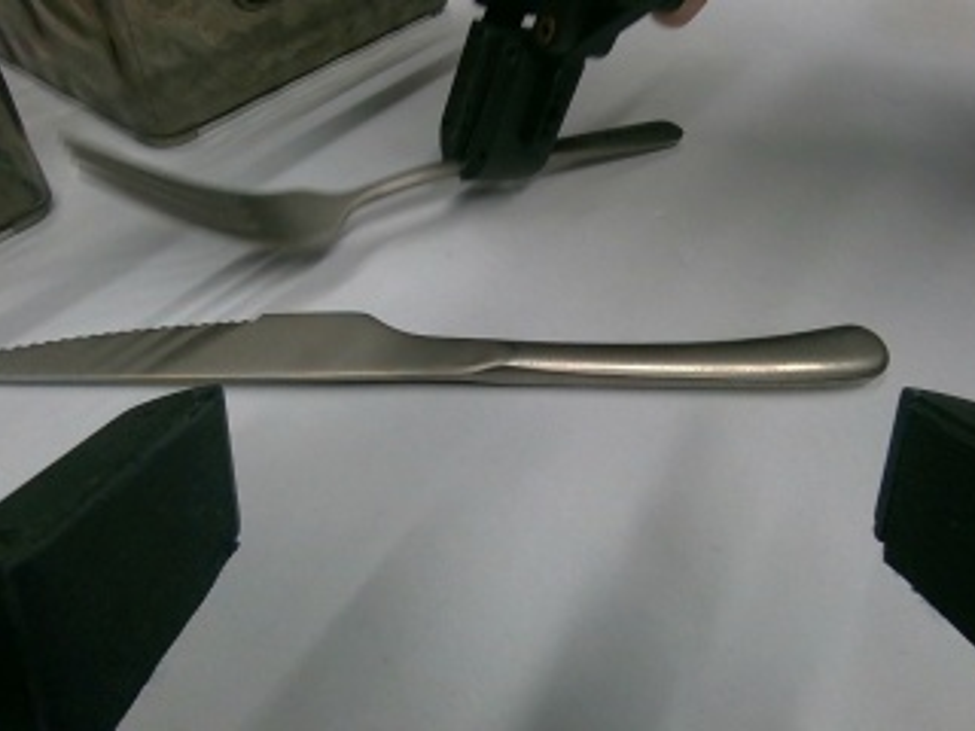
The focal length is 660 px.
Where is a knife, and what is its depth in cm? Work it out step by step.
Position in the image: (315, 345)
Opposite edges: (10, 347), (885, 352)
Size in pixels = √((885 - 10)² + (352 - 347)²) = 875 px
Real size ≈ 21.7 cm
Depth = focal length · real size / size in pixels = 660 · 21.7 / 875 = 16.4 cm
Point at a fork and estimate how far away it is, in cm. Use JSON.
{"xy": [297, 220], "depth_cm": 18.3}
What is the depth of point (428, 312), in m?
0.172
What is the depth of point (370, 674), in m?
0.117
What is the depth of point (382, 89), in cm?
23.4
